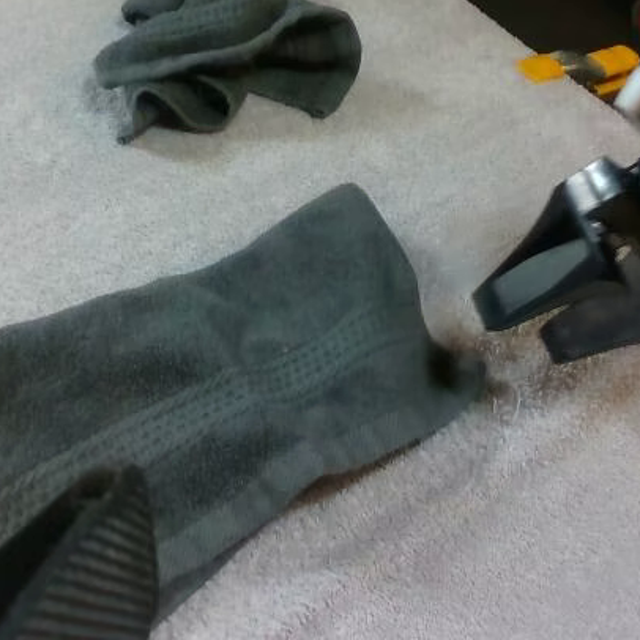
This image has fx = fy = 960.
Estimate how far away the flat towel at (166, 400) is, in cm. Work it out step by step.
Actual span ≈ 13.7 cm
Opposite edges: (101, 296), (251, 535)
Span in pixels = √((251 − 101)² + (535 − 296)²) = 282 px
Distance = focal length × actual span ÷ span in pixels = 960 × 13.7 ÷ 282 = 46.6 cm
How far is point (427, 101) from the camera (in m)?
0.68
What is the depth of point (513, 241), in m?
0.59
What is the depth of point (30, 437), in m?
0.42
